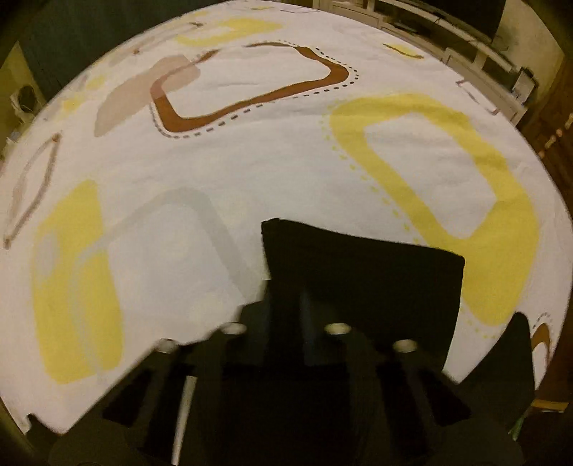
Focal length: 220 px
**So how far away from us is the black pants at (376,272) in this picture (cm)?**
11.0

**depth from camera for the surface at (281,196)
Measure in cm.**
13.2

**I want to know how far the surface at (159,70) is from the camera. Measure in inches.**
9.7

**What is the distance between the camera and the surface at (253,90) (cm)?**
17.9

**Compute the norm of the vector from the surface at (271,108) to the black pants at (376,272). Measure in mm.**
150

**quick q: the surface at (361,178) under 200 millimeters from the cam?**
Yep.

